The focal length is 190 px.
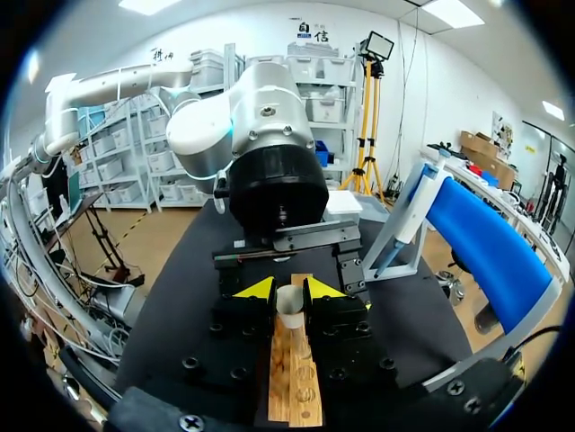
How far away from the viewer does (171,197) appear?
2.043 meters

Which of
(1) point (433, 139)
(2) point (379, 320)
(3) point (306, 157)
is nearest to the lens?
(3) point (306, 157)

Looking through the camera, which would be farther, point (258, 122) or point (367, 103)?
point (367, 103)

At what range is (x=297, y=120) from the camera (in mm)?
185

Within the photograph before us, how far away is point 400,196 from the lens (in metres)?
0.282

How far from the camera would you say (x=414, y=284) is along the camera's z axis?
345 mm

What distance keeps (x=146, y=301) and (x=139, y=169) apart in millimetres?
2534

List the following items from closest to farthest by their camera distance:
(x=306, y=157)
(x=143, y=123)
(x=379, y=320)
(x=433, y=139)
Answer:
1. (x=306, y=157)
2. (x=379, y=320)
3. (x=143, y=123)
4. (x=433, y=139)

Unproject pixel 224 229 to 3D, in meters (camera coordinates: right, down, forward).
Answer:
(-0.205, 0.056, 0.551)

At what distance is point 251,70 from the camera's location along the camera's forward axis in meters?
0.227

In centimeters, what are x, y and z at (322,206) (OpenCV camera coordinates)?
(2.3, -0.3, 13.5)

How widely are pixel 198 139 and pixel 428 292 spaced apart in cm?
52.6

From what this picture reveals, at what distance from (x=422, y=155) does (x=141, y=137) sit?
342.0 cm

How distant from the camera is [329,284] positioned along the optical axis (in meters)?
0.376

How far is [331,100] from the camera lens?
1.400 meters

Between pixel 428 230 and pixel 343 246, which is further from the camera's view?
pixel 428 230

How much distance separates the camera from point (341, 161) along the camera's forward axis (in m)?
1.905

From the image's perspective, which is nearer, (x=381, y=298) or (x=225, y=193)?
(x=225, y=193)

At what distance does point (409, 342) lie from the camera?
0.232 meters

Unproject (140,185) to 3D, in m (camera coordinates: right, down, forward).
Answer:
(-1.929, -0.317, 1.844)

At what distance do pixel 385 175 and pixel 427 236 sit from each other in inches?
42.54

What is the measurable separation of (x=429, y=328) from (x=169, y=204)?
101.18 inches

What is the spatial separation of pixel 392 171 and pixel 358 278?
8.726ft
